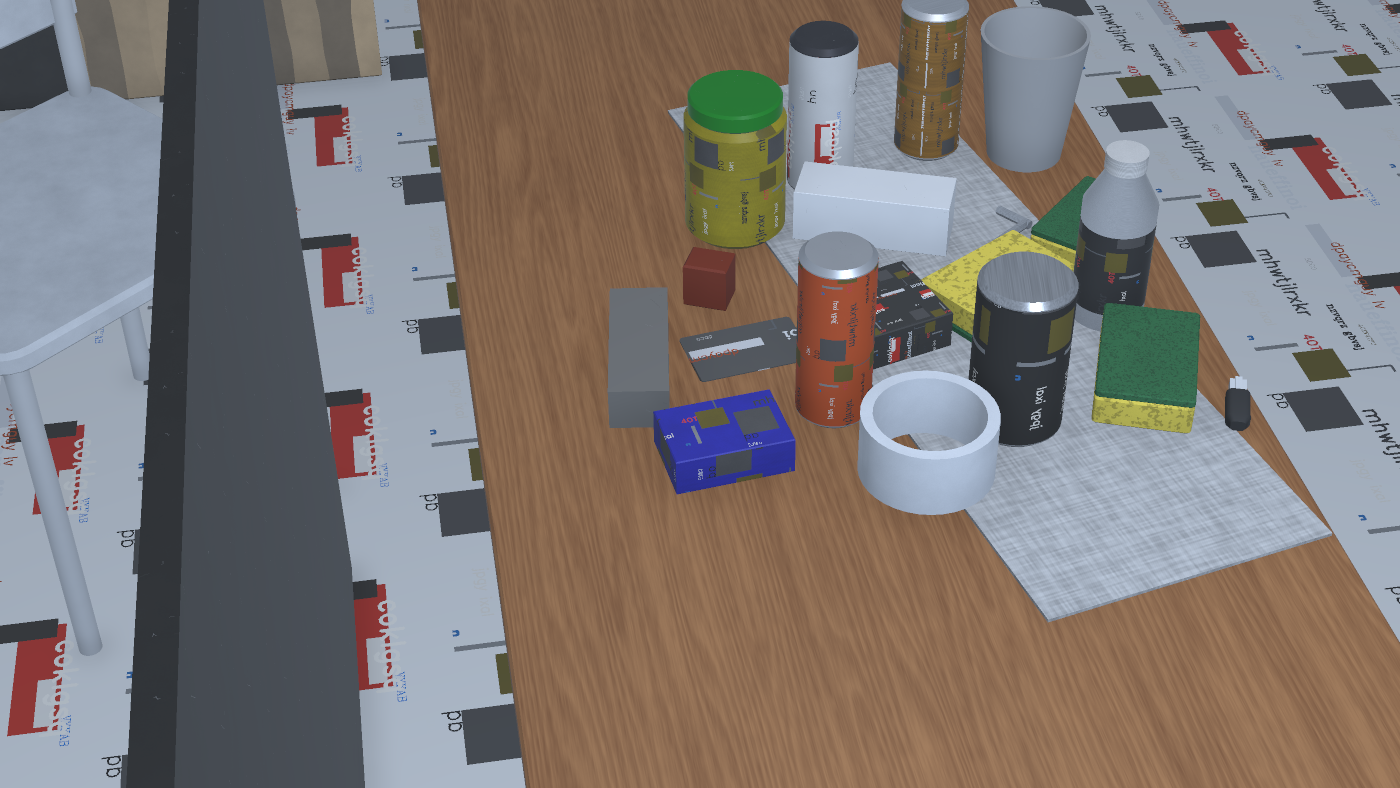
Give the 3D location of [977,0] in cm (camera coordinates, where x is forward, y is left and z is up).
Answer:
(193.5, -25.5, 36.2)

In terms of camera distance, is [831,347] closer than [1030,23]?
Yes

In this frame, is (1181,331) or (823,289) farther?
(1181,331)

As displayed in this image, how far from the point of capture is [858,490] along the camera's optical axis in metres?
1.41

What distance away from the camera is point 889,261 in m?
1.61

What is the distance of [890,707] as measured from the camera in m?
1.25

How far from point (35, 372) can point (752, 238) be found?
5.525 ft

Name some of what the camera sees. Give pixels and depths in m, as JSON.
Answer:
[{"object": "can", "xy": [835, 327], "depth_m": 1.397}, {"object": "block", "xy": [637, 356], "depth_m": 1.470}]

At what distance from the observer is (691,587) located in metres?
1.33

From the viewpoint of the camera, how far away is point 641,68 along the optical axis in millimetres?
1845

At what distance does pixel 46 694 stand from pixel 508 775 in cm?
57.2

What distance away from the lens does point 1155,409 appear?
1.44 m

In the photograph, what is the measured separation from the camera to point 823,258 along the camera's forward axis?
138.4 centimetres

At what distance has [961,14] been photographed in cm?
164.0

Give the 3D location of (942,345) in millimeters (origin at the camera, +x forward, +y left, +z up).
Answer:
(1520, -175, 35)

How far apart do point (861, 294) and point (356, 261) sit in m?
1.91

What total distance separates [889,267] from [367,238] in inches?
71.19
